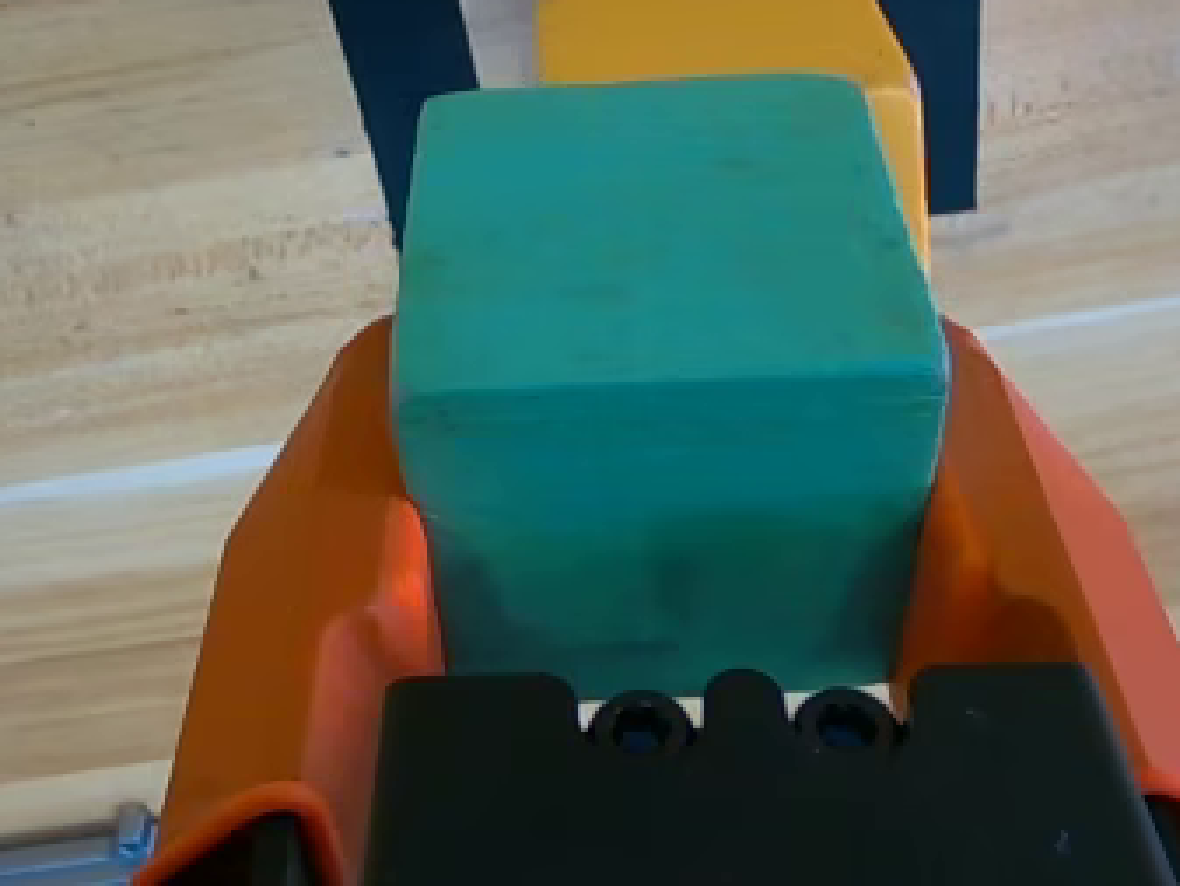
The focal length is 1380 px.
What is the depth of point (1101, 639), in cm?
9.4
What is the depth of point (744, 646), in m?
0.123
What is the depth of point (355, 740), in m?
0.094
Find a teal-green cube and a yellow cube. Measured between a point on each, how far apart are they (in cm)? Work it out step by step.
Teal-green cube: pixel (674, 390), depth ≈ 10.3 cm
Yellow cube: pixel (789, 5), depth ≈ 15.6 cm
Gap across the image ≈ 4.3 cm
Depth gap = 15.6 - 10.3 = 5.3 cm
Distance = √(gap across the image² + depth gap²) = √(4.3² + 5.3²) = 6.8 cm
